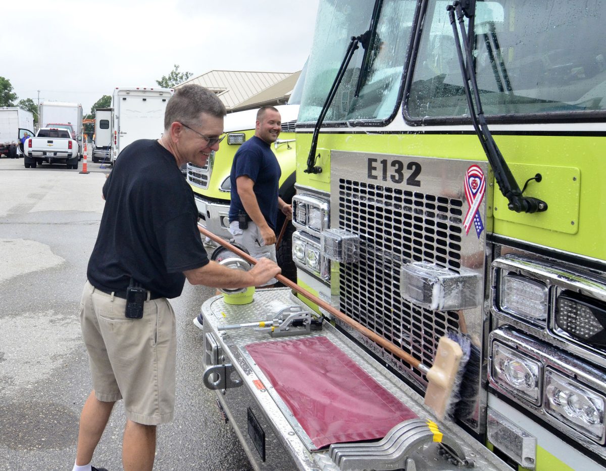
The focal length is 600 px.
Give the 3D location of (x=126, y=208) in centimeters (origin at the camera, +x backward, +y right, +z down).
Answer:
(-251, -74, -11)

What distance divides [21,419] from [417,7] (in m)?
3.35

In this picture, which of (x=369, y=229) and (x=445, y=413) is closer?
(x=445, y=413)

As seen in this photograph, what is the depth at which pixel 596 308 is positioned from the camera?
5.03ft

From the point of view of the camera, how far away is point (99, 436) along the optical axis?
293 cm

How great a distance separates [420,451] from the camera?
2.05m

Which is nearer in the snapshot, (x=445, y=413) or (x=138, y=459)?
(x=445, y=413)

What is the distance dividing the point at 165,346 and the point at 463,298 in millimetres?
1345

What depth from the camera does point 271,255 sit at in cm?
529

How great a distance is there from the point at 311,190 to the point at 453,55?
1218mm

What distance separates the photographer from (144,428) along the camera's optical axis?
2.64m

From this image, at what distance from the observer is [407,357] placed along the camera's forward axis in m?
2.33

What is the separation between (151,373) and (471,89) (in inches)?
68.8

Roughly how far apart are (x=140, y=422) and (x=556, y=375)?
5.72 ft

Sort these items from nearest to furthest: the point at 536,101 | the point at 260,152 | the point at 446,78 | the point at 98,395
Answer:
the point at 536,101
the point at 446,78
the point at 98,395
the point at 260,152

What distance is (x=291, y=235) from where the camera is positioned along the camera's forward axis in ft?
21.2

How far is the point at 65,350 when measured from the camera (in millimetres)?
4922

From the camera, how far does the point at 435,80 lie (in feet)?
7.80

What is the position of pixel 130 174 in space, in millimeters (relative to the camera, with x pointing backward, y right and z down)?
(-2545, -731, -258)

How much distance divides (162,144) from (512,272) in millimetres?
1598

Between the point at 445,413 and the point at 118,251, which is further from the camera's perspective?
the point at 118,251

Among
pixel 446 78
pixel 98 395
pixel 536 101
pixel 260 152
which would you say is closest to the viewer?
pixel 536 101

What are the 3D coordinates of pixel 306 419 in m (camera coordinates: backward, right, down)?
(-2.28, 0.01, 0.70)
